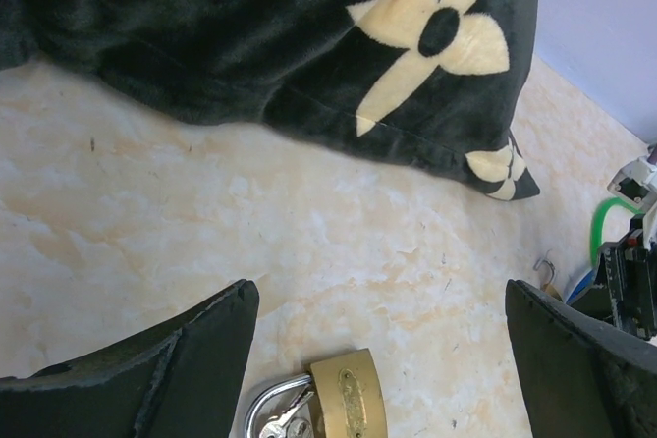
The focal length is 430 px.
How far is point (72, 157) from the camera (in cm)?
24.4
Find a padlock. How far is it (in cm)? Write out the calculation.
Position in the image: (347, 407)
Endpoints: (245, 436), (382, 397)
Span in pixels = √((382 − 245)² + (436 − 397)²) = 142 px
Real span ≈ 9.4 cm
Distance = focal length × real span ÷ span in pixels = 430 × 9.4 ÷ 142 = 28.5 cm
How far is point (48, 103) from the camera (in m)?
0.24
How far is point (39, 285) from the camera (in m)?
0.22
